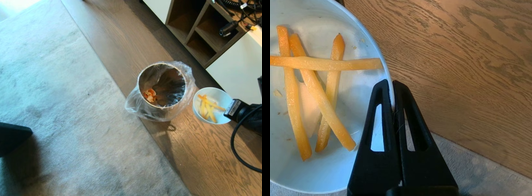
Prompt: So how far is the scraps @ (x=308, y=62) from the point at (x=336, y=124)?
Response: About 4.6 cm.

Prompt: How far away from the viewer does the scraps @ (x=308, y=62) sit?
Response: About 13.2 cm.

Prompt: Can you see whether the point at (x=499, y=62) or the point at (x=270, y=28) is farther from the camera?
Response: The point at (x=499, y=62).

Prompt: I want to know how far the point at (x=473, y=161) is from the camera.
Response: About 67.2 cm.

Prompt: Guess how far the point at (x=417, y=58) is from the lens.
Response: About 52.5 cm.

Prompt: Looking at this photo, what's the depth of the point at (x=364, y=50)?
Response: About 14.3 cm.

Prompt: Determine whether the point at (x=336, y=124) is located at a distance greater than 20 cm from the camera.
Response: Nope.

Prompt: is the point at (x=514, y=68) closer than 30 cm to the camera
Response: Nope.

